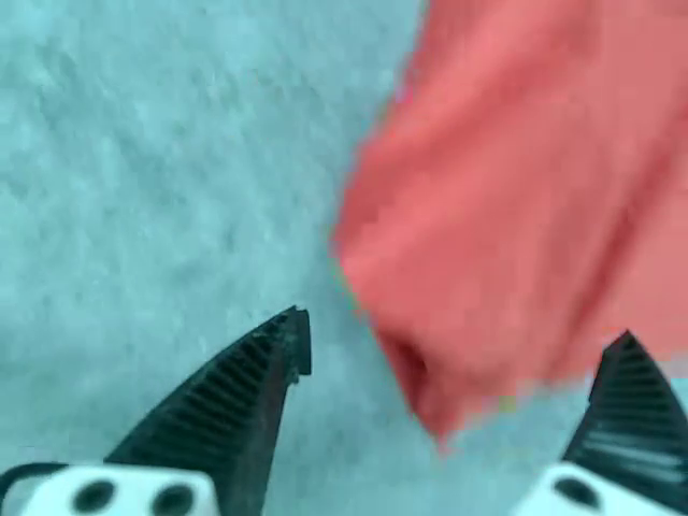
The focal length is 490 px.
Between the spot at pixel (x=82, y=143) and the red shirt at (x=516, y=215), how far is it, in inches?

Just about 6.8 inches.

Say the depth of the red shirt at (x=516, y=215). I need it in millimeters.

210 millimeters, roughly.

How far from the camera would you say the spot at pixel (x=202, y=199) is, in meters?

It's 0.192 meters away.

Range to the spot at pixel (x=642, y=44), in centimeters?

It's roughly 19.2 centimeters from the lens.

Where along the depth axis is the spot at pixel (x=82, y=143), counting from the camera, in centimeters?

17.5 centimeters from the camera.

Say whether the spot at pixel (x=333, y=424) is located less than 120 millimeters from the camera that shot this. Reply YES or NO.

NO

